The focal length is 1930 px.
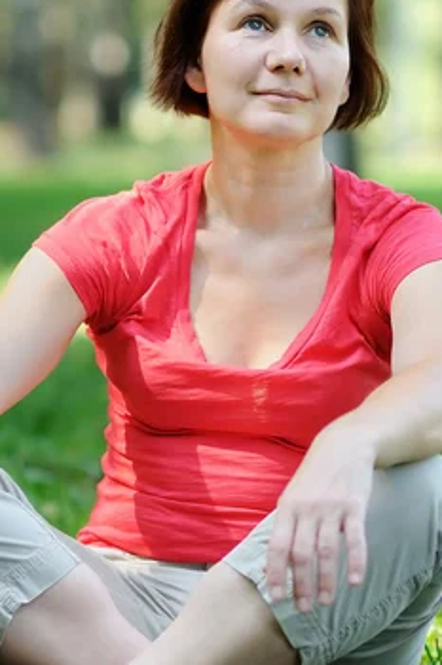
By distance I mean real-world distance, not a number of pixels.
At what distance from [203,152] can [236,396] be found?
18.2 meters

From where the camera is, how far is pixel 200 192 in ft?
12.3

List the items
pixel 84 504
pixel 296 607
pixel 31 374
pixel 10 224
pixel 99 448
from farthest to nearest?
pixel 10 224
pixel 99 448
pixel 84 504
pixel 31 374
pixel 296 607

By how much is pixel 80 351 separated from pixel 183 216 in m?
5.13

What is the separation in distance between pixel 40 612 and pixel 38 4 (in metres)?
22.5

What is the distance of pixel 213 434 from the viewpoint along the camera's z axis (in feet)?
11.4

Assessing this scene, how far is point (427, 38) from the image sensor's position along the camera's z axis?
46.2 m

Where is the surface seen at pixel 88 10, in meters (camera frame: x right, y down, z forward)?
(-2.89, -7.02, 41.83)

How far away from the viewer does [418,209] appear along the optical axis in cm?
352

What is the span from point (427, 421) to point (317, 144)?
79cm

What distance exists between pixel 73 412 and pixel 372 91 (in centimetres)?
339

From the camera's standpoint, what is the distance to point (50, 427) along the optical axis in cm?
683

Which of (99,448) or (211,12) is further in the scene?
(99,448)

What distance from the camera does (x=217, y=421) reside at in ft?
11.4

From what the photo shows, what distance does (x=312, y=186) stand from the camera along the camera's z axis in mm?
3651

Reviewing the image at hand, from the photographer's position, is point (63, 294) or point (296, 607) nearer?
point (296, 607)

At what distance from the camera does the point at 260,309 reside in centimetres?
354

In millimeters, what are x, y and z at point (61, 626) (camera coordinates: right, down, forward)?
(-271, 500, 3279)

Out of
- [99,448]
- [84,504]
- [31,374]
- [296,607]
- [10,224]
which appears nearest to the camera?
[296,607]

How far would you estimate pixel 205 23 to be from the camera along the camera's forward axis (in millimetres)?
3719

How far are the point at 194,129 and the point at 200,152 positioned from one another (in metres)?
5.35

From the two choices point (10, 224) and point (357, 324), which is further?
point (10, 224)

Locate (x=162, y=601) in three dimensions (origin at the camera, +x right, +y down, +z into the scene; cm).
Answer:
(-11, 49, 348)
